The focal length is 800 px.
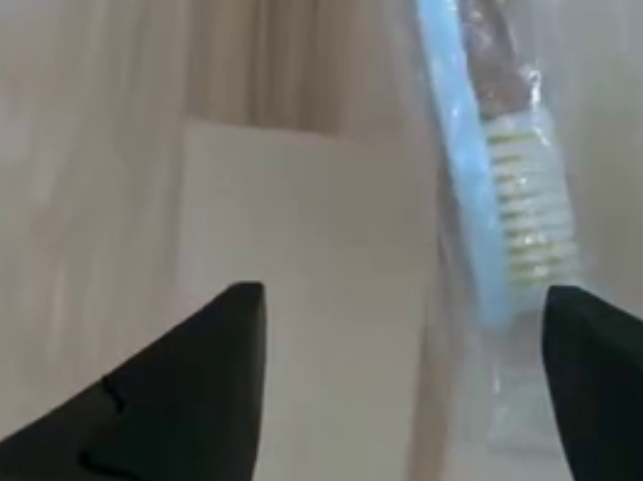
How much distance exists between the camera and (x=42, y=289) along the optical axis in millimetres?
150

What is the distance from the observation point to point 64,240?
0.146 meters

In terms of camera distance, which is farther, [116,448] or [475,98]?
[475,98]

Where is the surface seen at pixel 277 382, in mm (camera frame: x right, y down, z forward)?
(-8, 24, 141)

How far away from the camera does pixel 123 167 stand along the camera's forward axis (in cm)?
13.8

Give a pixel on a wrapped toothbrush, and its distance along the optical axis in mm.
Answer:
[490, 106], 117 mm

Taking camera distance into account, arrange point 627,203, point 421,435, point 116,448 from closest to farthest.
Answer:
point 116,448
point 627,203
point 421,435

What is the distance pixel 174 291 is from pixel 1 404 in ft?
0.158

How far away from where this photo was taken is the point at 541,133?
0.116 metres

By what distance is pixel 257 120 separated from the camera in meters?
0.129

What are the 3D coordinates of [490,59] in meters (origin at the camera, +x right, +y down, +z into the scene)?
(0.025, -0.027, 0.115)

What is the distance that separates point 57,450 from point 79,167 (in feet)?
0.280

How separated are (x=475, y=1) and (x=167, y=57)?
0.051m

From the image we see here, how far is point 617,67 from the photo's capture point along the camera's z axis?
111 mm

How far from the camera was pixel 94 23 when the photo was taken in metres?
0.132

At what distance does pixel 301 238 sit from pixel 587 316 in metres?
0.053

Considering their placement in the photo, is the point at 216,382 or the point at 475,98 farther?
the point at 475,98

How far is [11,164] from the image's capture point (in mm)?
145
